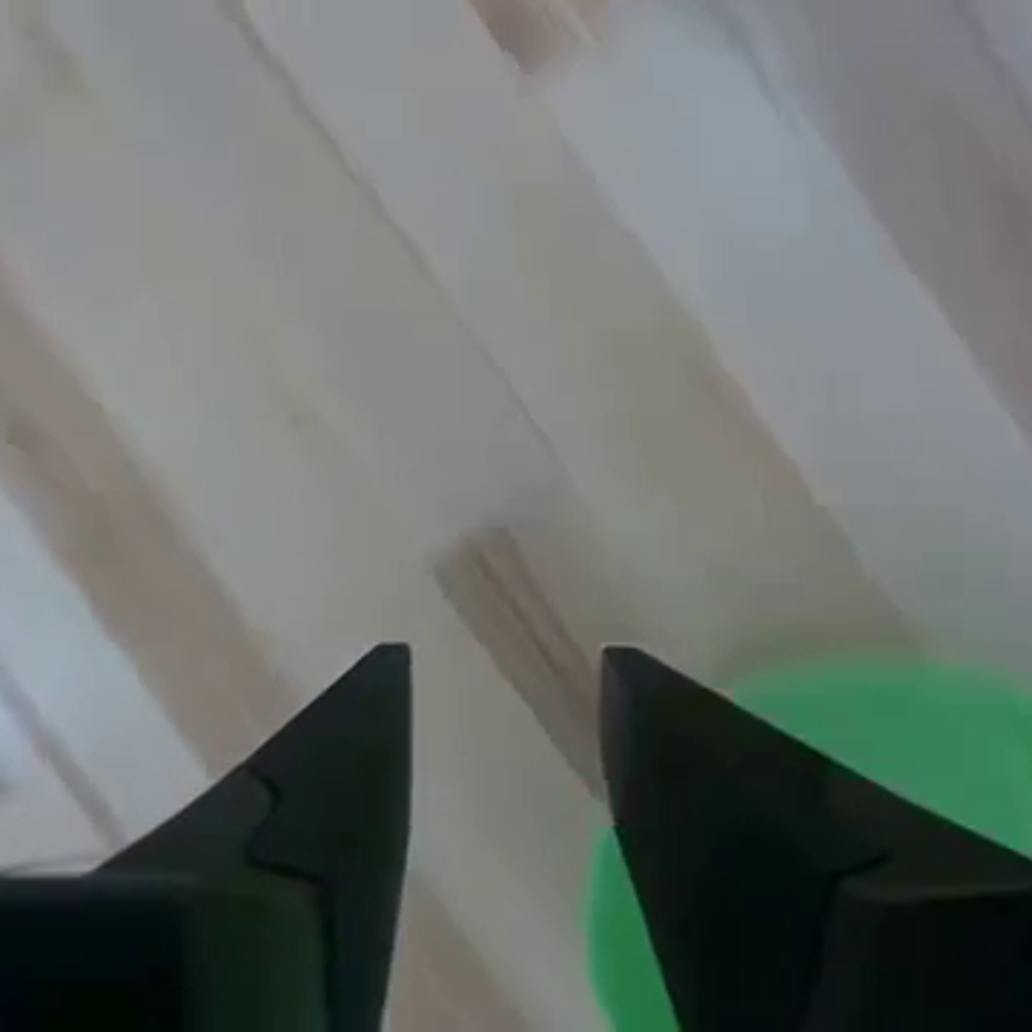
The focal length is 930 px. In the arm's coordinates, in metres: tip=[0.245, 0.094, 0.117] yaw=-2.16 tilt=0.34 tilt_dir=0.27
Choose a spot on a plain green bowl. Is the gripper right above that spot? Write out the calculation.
Plain green bowl: at (958, 741)
Going straight down, the gripper lands at: (590, 530)
Error right in the picture ~ 0.086 m
Error up in the picture ~ -0.046 m
Picture right, in the arm's axes = (cos(yaw), sin(yaw)) = (cos(-2.16), sin(-2.16)) = (-0.556, -0.831)
Picture up, in the arm's axes = (-sin(yaw), cos(yaw)) = (0.831, -0.556)
Move = error right * picture right + error up * picture up = 0.086 * (-0.556, -0.831) + (-0.046) * (0.831, -0.556) = (-0.086, -0.046) m
Target = tip + move = (0.245, 0.094) + (-0.086, -0.046) = (0.159, 0.048) m
Length of the move = sqrt((-0.086)**2 + (-0.046)**2) = 0.098 m
Lined up (within 0.02 m)? 0.098 >= 0.02, so no
